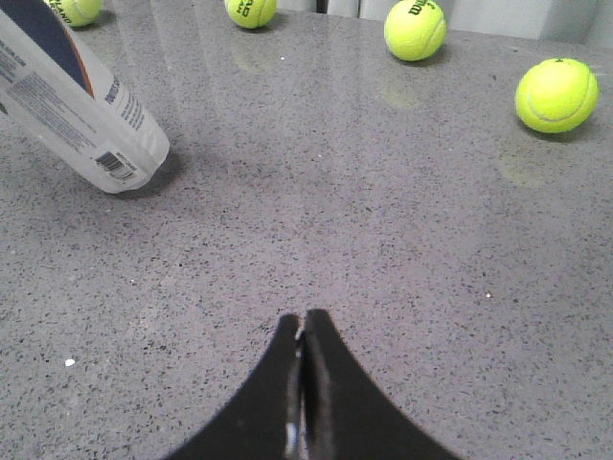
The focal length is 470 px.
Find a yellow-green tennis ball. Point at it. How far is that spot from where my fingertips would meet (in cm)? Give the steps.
Where the fingertips would meet: pixel (315, 348), depth ≈ 11.7 cm
Yellow-green tennis ball: pixel (556, 95), depth ≈ 40.8 cm
Ahead = object depth - fingertip depth = 40.8 - 11.7 = 29.1 cm
Right of the fingertips ≈ 21.4 cm
Down from the fingertips ≈ -13.8 cm
Distance = √(ahead² + right² + down²) = √(29.1² + 21.4² + (-13.8)²) = 38.7 cm
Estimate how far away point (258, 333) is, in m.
0.303
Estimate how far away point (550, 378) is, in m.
0.280
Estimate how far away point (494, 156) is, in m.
0.426
